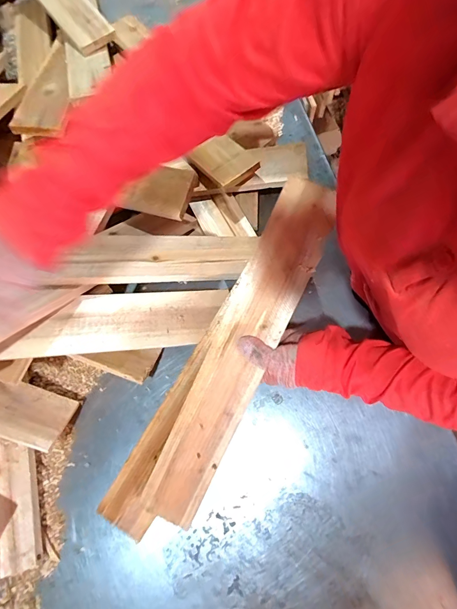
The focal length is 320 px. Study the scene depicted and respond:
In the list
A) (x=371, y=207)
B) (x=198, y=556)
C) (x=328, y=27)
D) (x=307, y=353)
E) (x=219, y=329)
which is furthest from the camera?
(x=198, y=556)

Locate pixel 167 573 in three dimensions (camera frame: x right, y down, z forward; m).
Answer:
(-0.087, 0.390, 0.462)

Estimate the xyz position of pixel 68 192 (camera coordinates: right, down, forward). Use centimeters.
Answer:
(-13.9, -9.8, 28.9)

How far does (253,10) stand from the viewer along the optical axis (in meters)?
0.227

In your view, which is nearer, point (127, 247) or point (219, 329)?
point (219, 329)

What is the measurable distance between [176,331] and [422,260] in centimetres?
32.0

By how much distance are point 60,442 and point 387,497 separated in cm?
52.1

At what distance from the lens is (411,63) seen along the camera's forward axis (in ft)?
0.575

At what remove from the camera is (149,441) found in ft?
1.480

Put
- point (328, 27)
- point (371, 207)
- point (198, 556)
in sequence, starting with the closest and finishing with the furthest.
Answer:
point (328, 27)
point (371, 207)
point (198, 556)

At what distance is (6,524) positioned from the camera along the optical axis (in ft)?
1.560

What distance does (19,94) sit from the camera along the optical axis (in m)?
0.643

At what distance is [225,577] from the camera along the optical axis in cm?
45.6

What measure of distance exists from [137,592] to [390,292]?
0.538 metres

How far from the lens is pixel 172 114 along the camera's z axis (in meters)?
0.288

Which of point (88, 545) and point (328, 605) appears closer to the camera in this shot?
point (328, 605)

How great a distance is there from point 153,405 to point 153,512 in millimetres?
154

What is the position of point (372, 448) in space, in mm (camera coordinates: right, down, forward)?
(229, 228, 488)

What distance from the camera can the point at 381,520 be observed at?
0.459m

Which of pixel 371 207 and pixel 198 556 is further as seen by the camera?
pixel 198 556

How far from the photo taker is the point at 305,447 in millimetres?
502

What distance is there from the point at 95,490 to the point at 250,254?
0.443 m

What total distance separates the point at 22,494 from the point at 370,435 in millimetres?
539
